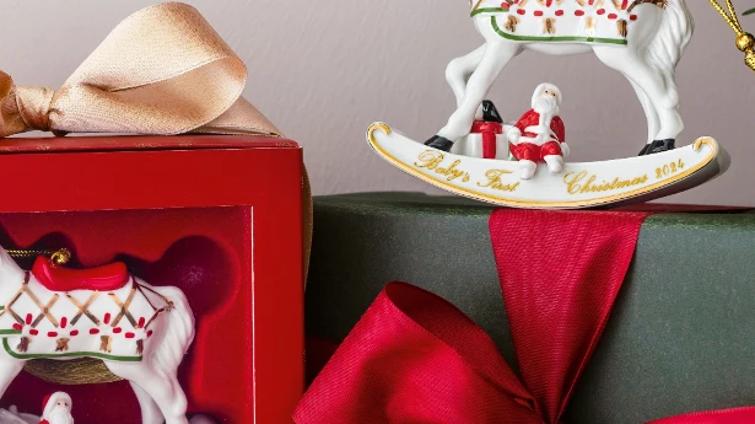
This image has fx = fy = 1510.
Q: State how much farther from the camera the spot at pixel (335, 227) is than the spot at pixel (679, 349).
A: 66 mm
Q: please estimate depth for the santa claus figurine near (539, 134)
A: 378 mm
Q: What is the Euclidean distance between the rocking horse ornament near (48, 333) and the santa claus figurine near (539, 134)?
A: 132 mm
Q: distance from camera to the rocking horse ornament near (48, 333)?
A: 373 mm
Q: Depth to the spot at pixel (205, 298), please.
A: 378 mm
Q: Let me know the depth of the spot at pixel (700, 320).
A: 338 mm
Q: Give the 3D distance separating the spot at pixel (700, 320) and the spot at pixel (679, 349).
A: 9 mm
